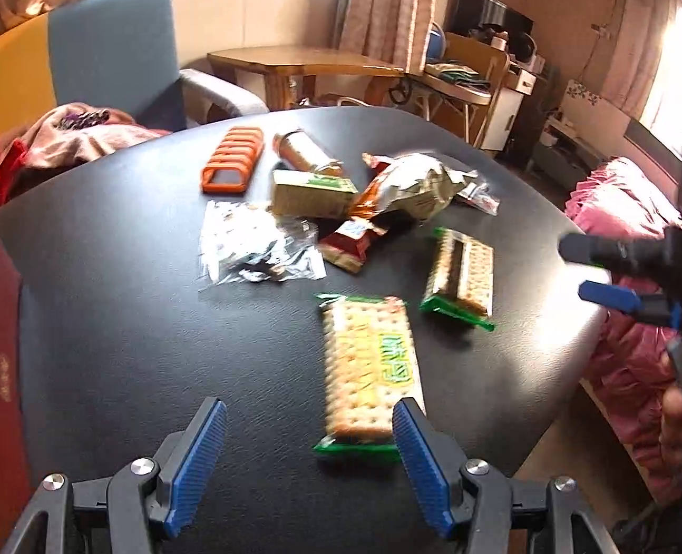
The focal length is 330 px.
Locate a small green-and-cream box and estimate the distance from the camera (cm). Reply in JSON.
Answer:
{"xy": [311, 196], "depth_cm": 27.3}

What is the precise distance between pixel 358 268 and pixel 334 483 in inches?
6.19

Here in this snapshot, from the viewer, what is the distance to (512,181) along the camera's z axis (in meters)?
0.481

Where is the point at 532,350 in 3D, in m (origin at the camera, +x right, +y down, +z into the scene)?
(0.163, 0.056, 0.235)

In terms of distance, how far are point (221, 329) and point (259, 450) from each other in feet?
0.281

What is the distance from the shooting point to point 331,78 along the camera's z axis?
1.374m

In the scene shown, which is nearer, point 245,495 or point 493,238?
point 245,495

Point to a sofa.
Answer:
(106, 53)

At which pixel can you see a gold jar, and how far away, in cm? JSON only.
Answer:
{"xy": [306, 151], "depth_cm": 32.2}

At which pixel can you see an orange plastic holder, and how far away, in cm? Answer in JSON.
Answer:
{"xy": [232, 159], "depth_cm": 31.8}

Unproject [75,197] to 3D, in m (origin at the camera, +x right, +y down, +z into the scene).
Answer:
(-0.315, -0.109, 0.286)

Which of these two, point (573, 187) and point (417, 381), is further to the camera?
point (573, 187)

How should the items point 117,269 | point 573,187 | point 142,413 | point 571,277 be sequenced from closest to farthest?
point 142,413, point 117,269, point 571,277, point 573,187

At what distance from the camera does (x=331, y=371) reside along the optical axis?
17.5 centimetres

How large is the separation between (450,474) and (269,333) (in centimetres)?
15.8

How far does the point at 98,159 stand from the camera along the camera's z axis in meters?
0.350

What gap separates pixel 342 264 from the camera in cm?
25.4

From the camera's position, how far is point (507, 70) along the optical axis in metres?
1.467

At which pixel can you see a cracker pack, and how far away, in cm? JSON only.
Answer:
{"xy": [369, 369], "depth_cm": 17.1}

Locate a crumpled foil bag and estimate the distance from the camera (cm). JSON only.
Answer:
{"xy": [414, 188], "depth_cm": 26.2}

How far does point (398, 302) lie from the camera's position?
0.211 metres

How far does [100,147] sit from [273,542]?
607 millimetres

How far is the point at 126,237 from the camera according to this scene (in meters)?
0.251
